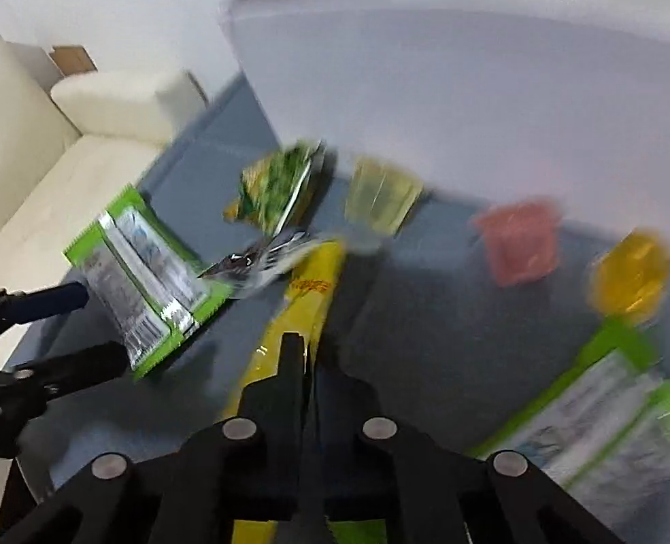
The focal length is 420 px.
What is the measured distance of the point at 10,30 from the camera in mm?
830

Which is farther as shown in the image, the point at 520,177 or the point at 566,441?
the point at 520,177

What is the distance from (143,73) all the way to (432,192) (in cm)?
81.5

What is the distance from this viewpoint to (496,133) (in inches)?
6.58

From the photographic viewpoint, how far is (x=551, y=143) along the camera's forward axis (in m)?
0.16

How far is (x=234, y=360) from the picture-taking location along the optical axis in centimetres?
21.0

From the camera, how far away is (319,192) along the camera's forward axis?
0.837 ft

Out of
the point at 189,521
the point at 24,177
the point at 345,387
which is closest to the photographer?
the point at 189,521

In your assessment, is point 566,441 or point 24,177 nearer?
point 566,441

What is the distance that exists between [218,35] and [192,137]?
40.2 cm

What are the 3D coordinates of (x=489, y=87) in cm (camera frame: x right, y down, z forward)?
(6.3, -7.2, 14.8)

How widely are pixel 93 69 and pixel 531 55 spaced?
1.16 metres

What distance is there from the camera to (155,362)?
21.1cm

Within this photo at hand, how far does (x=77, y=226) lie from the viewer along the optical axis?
762 millimetres

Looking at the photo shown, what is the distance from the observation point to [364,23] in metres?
0.15

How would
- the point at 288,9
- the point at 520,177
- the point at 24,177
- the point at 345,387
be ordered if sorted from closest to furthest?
1. the point at 345,387
2. the point at 288,9
3. the point at 520,177
4. the point at 24,177

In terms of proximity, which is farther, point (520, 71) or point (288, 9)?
point (288, 9)

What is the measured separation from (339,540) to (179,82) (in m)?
0.82

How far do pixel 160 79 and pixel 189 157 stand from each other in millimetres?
543

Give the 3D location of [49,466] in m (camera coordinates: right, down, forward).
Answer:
(-0.176, 0.129, 0.199)

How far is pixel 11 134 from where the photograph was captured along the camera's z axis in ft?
2.84

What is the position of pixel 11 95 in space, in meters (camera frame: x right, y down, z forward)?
(-0.892, -0.475, 0.824)

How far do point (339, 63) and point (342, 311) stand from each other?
0.12 metres
